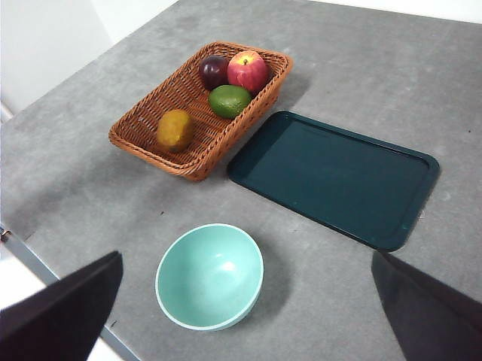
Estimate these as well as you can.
Would a gripper starting at the left edge of the image have less or more risk of hitting the dark green rectangular tray at <335, 177> than one at the right edge?

Less.

Someone directly behind the camera, looking where it looks, wants to face the dark green rectangular tray at <335, 177>. Should they turn left or right?

Right.

